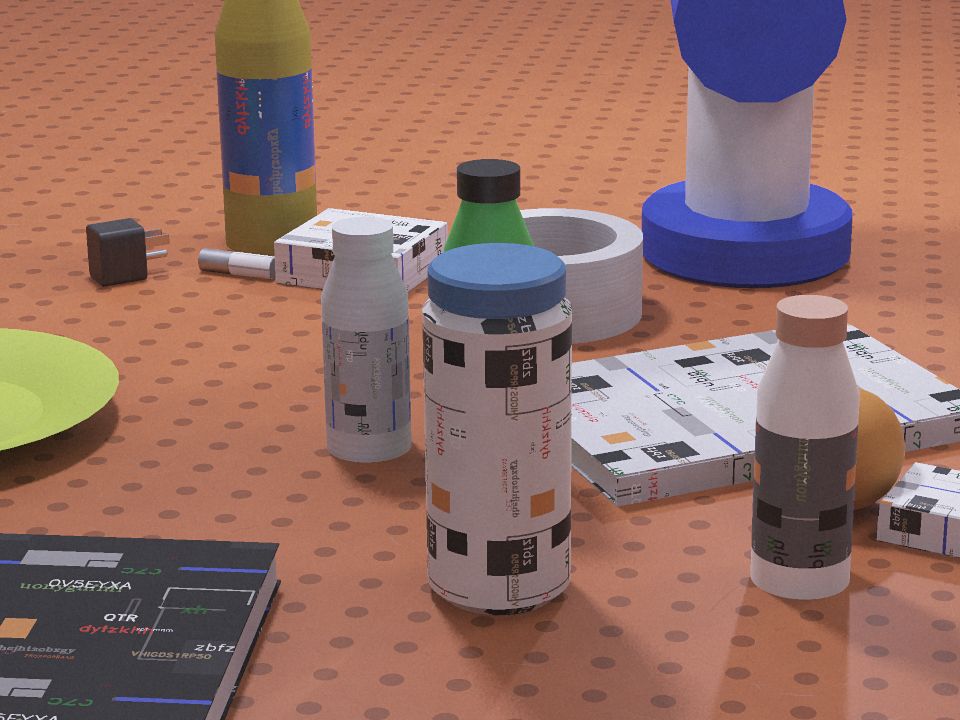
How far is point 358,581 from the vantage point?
0.994m

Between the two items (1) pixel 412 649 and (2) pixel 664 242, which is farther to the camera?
(2) pixel 664 242

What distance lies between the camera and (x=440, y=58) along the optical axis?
1.922 metres

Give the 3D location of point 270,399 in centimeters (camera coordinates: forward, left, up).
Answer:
(119.6, 11.2, -2.1)

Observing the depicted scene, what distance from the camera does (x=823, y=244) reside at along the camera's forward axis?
135.7cm

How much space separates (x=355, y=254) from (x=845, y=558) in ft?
0.925

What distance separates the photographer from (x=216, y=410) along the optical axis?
1.182m

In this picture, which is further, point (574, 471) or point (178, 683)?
point (574, 471)

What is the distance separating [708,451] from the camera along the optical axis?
1.085 meters

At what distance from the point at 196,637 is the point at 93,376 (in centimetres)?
31.5

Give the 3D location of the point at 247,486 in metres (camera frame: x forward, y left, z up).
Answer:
(1.091, 0.114, -0.062)

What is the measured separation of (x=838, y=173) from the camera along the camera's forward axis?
158.3cm

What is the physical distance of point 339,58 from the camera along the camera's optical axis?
1926mm

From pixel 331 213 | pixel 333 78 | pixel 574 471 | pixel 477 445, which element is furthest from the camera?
pixel 333 78

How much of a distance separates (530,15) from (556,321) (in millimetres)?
1197

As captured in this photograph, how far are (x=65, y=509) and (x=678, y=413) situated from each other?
1.013ft

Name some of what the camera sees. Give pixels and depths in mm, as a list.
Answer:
- plug (121, 251): 1365 mm

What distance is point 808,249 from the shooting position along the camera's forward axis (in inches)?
53.18
